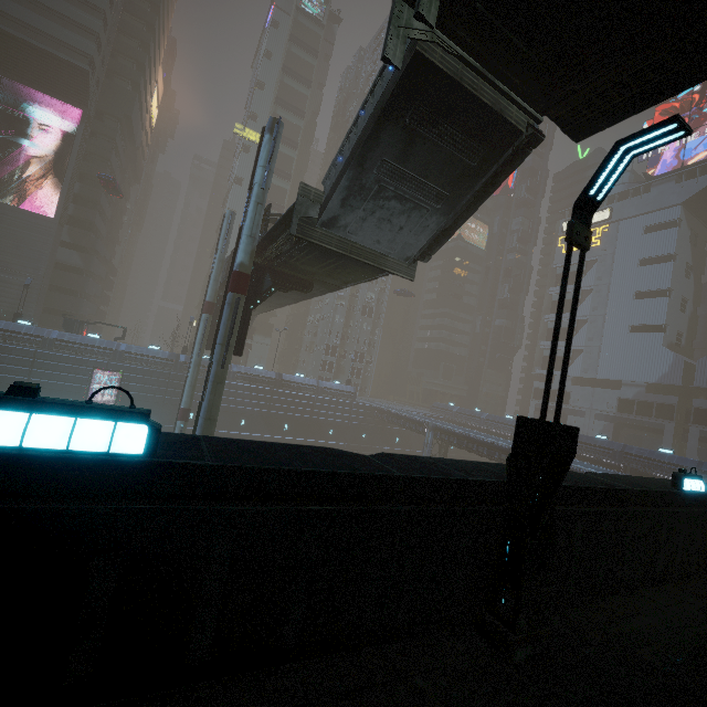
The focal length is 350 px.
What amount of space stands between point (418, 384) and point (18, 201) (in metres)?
78.3

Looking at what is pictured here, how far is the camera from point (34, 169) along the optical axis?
57.1m

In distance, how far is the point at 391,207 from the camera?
40.9ft

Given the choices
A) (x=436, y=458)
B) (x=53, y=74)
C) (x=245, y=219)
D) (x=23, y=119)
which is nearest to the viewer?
(x=436, y=458)

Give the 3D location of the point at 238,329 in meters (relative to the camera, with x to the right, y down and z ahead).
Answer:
(-5.63, -1.16, 17.23)

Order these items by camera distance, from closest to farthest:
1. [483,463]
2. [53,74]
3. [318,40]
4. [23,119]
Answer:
[483,463] → [53,74] → [23,119] → [318,40]

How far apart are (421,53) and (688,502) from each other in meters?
12.8

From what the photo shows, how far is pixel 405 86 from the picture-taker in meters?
9.39

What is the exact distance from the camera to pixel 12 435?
2721mm

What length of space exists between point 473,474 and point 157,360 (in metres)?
42.1

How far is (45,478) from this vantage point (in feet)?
9.39

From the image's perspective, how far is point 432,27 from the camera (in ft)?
23.9

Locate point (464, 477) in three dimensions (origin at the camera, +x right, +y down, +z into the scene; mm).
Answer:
(1600, 1791, 5094)

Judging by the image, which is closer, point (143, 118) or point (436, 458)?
point (436, 458)

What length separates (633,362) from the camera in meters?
60.0

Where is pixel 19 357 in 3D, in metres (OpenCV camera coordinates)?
(-32.29, 0.37, 34.16)

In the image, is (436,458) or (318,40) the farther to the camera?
(318,40)

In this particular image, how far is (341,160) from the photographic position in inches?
478

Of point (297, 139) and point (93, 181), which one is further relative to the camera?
point (297, 139)

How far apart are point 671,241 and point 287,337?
72341mm

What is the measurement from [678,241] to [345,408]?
61.8 metres

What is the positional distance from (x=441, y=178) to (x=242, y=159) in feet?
203

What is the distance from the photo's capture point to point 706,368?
51.8 meters
